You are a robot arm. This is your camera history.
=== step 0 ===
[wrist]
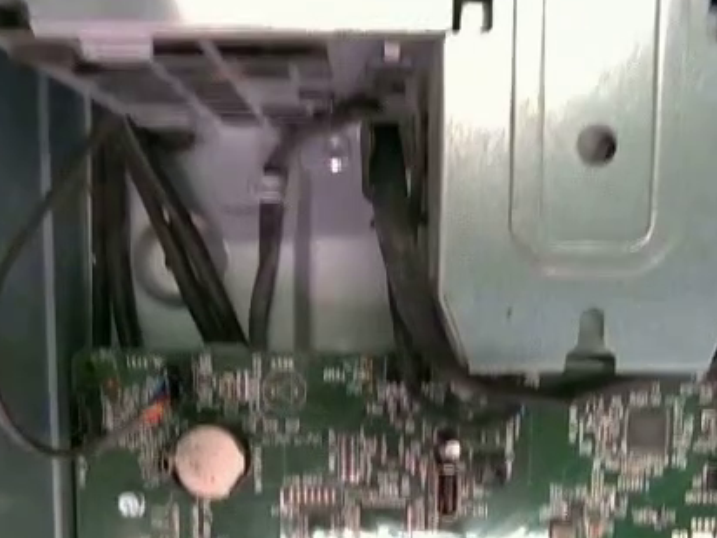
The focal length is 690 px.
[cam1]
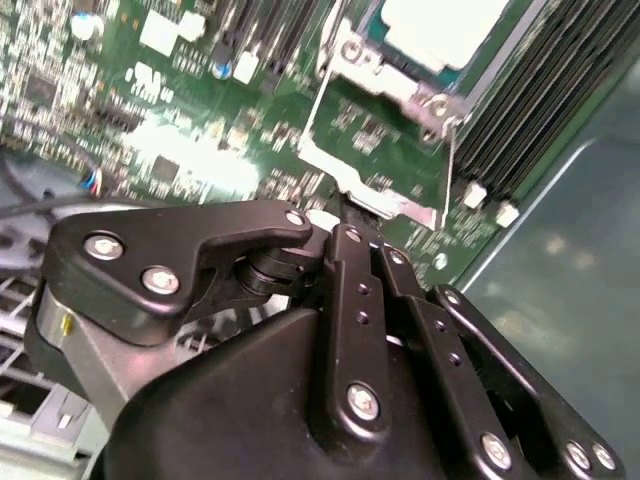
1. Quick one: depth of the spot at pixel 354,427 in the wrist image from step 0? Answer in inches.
7.6 inches.
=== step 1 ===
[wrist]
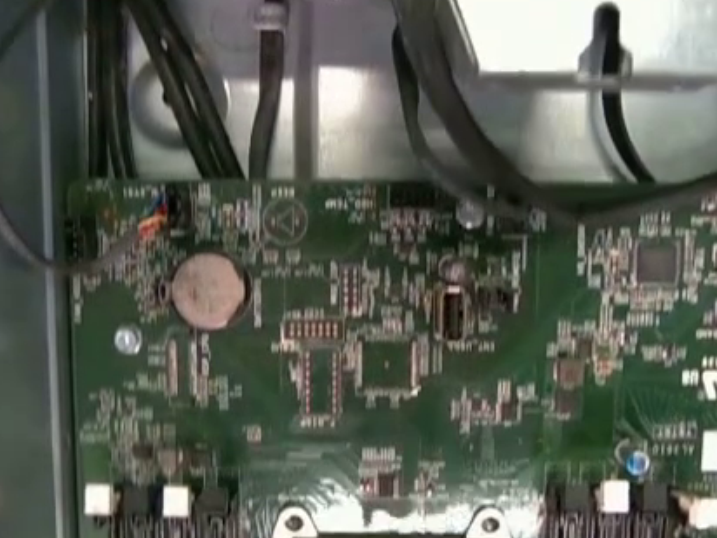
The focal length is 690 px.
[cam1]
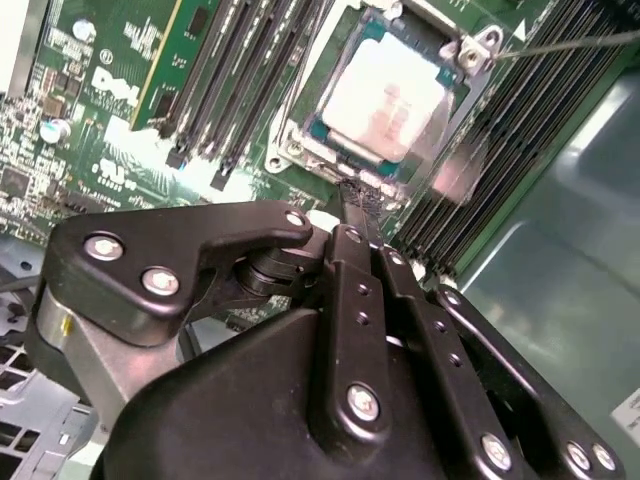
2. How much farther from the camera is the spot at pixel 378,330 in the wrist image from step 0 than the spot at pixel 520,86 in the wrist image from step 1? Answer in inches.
3.6 inches.
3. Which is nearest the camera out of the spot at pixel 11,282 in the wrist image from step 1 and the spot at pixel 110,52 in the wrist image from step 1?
The spot at pixel 11,282 in the wrist image from step 1.
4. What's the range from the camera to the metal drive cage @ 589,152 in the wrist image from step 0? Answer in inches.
4.3 inches.
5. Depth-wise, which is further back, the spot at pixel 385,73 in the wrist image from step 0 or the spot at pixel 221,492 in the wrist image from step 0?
The spot at pixel 221,492 in the wrist image from step 0.
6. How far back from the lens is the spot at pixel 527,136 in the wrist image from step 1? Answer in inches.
8.0 inches.
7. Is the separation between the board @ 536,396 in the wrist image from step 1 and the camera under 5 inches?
No.
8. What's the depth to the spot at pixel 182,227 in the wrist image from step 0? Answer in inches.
7.8 inches.
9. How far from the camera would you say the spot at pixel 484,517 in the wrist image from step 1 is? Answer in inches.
7.5 inches.
